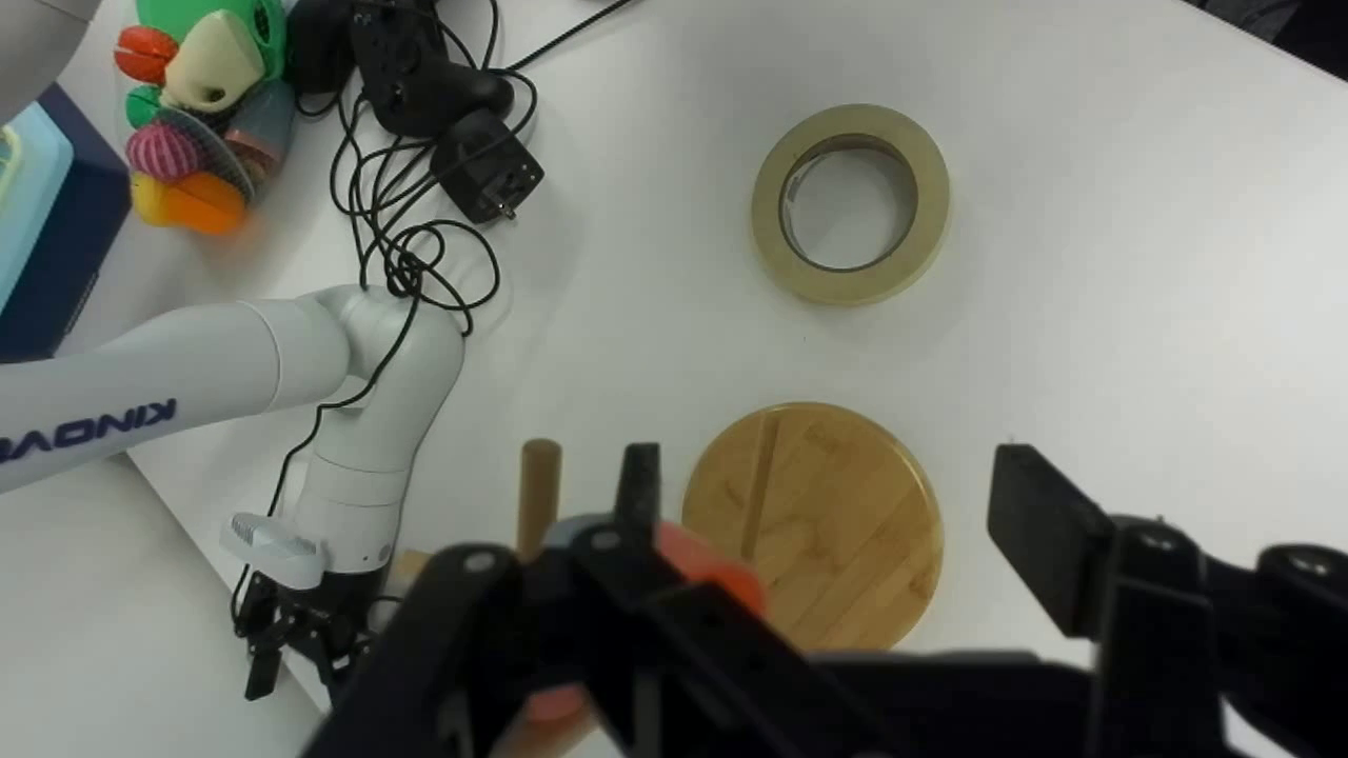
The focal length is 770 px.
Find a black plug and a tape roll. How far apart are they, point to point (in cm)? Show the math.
Black plug: at (489, 182), depth: about 51.5 cm
Tape roll: at (849, 127), depth: about 44.7 cm
Gap in the image plane: about 22.5 cm
Depth gap = 51.5 - 44.7 = 6.8 cm
Total distance = sqrt(gap in the image plane^2 + depth gap^2) = sqrt(22.5^2 + 6.8^2) = 23.5 cm
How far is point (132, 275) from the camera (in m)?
0.713
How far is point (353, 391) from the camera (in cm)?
52.6
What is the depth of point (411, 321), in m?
0.522
